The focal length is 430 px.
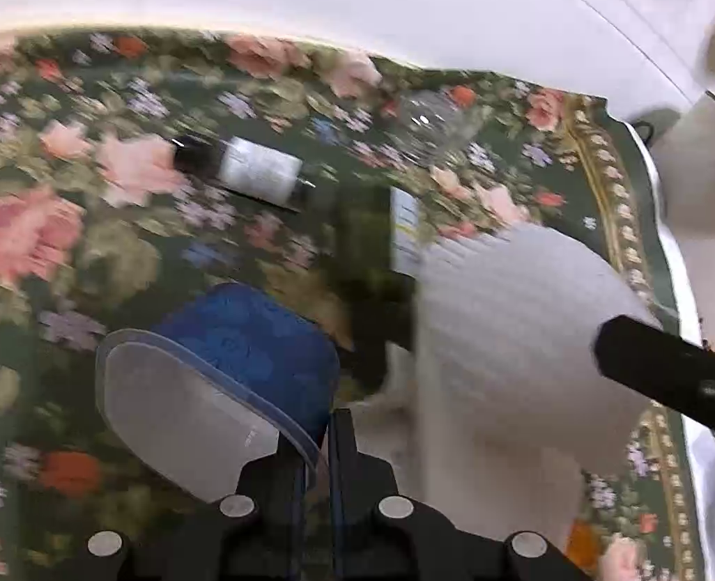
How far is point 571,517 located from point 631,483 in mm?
139

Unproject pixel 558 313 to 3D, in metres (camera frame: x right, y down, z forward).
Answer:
(0.059, 0.006, 0.117)

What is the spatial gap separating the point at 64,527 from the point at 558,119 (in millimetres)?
433

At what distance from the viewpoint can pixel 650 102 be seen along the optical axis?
348mm

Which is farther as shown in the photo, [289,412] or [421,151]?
[421,151]

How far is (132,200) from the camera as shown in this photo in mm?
180

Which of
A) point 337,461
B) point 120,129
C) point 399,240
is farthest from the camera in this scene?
point 120,129

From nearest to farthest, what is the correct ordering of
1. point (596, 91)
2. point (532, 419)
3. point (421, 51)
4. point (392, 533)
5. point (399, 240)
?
point (392, 533)
point (532, 419)
point (399, 240)
point (421, 51)
point (596, 91)

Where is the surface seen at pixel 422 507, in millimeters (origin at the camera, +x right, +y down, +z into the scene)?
(14, 43, 77)

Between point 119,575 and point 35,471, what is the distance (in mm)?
87

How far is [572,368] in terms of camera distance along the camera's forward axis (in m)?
0.111

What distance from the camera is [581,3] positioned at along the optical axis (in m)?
0.248

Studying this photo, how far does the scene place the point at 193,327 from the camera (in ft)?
0.347

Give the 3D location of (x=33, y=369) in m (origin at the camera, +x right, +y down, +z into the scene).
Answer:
(-0.120, 0.028, 0.124)

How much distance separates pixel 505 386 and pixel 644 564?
22.2 centimetres

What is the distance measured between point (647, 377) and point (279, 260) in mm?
157

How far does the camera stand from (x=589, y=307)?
0.115 m

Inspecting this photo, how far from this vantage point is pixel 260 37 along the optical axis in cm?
23.6

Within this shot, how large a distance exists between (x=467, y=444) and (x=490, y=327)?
39 mm

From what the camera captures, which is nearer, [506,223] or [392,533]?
[392,533]

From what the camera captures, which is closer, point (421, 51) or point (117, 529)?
point (117, 529)

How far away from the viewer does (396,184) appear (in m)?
0.263

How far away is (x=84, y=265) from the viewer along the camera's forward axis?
15.4 cm
